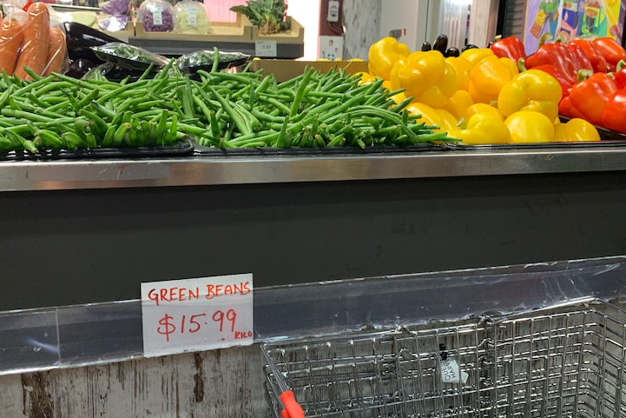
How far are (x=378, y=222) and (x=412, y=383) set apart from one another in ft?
1.20

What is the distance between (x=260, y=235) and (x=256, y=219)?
0.03 meters

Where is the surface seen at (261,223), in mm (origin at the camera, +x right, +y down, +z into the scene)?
(-95, 27, 1028)

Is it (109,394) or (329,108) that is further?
(329,108)

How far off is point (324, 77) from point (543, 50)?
96 centimetres

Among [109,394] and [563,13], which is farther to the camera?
[563,13]

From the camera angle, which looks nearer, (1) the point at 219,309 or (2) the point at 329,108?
(1) the point at 219,309

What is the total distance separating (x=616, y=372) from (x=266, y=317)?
34.2 inches

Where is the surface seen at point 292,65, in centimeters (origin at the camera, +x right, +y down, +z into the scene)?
(-8, -55, 210)

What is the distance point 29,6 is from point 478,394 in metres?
1.62

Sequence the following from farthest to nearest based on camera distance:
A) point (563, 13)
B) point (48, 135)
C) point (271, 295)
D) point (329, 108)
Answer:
point (563, 13) → point (329, 108) → point (271, 295) → point (48, 135)

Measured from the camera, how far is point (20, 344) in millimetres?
940

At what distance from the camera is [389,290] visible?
114 cm

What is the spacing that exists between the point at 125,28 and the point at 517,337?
343cm

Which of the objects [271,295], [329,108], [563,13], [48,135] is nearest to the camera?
[48,135]

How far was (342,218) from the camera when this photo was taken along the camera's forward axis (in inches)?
42.4

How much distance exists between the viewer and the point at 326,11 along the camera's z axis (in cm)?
614

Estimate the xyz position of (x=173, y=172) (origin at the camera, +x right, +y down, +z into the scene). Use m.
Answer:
(-0.24, -0.06, 0.93)

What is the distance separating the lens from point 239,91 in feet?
4.34

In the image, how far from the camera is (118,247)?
3.14 feet

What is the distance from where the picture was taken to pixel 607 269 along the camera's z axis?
4.38 ft

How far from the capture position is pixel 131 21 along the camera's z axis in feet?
12.9

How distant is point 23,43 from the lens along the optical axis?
1522mm
